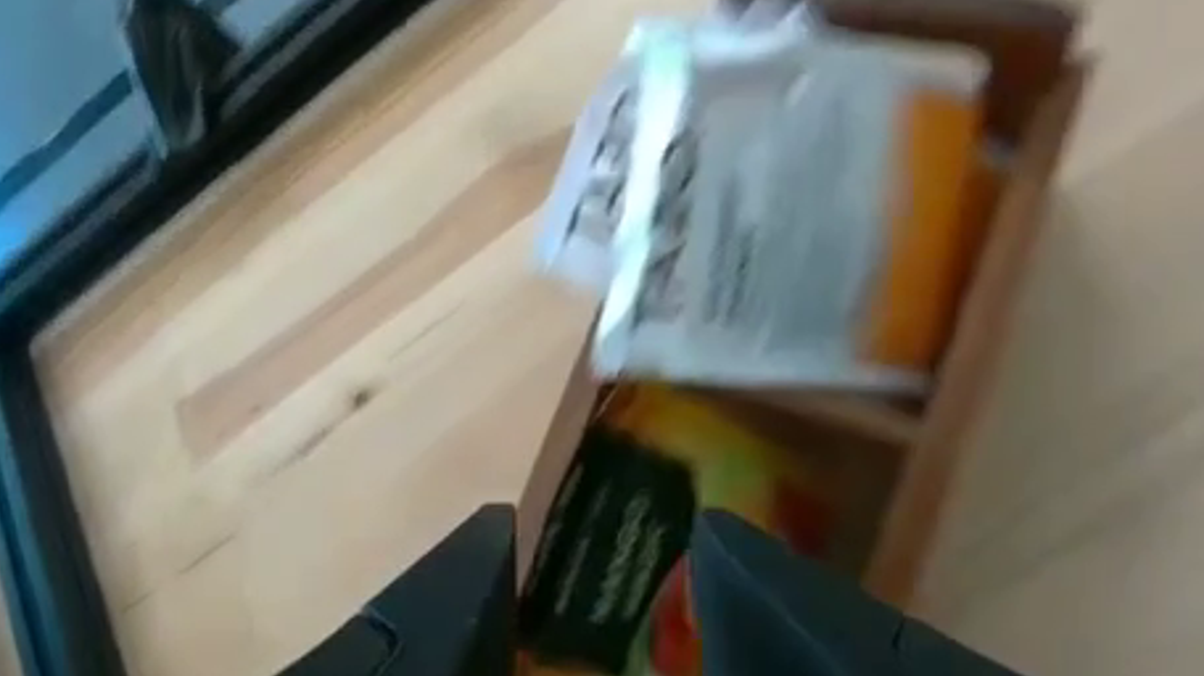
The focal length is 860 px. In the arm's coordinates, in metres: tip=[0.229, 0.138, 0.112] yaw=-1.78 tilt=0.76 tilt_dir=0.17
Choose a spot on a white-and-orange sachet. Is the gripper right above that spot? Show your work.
White-and-orange sachet: at (772, 196)
Going straight down, the gripper lands at: (734, 627)
Offset right in the picture ≈ 0.022 m
Offset up in the picture ≈ 0.069 m
Picture right, in the arm's axes = (cos(yaw), sin(yaw)) = (cos(-1.78), sin(-1.78)) = (-0.208, -0.978)
Picture up, in the arm's axes = (-sin(yaw), cos(yaw)) = (0.978, -0.208)
Move = offset right * picture right + offset up * picture up = 0.022 * (-0.208, -0.978) + 0.069 * (0.978, -0.208) = (0.063, -0.036) m
New position = tip + move = (0.229, 0.138) + (0.063, -0.036) = (0.292, 0.102) m
Length of the move = sqrt(0.063^2 + (-0.036)^2) = 0.073 m
Lined up (within 0.02 m)? 0.073 >= 0.02, so no
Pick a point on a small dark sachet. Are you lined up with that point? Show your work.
Small dark sachet: at (605, 555)
Going straight down, the gripper lands at: (734, 627)
Offset right in the picture ≈ -0.016 m
Offset up in the picture ≈ 0.009 m
Picture right, in the arm's axes = (cos(yaw), sin(yaw)) = (cos(-1.78), sin(-1.78)) = (-0.208, -0.978)
Picture up, in the arm's axes = (-sin(yaw), cos(yaw)) = (0.978, -0.208)
Move = offset right * picture right + offset up * picture up = -0.016 * (-0.208, -0.978) + 0.009 * (0.978, -0.208) = (0.012, 0.014) m
New position = tip + move = (0.229, 0.138) + (0.012, 0.014) = (0.241, 0.152) m
Length of the move = sqrt(0.012^2 + 0.014^2) = 0.018 m
Lined up (within 0.02 m)? 0.018 < 0.02, so yes
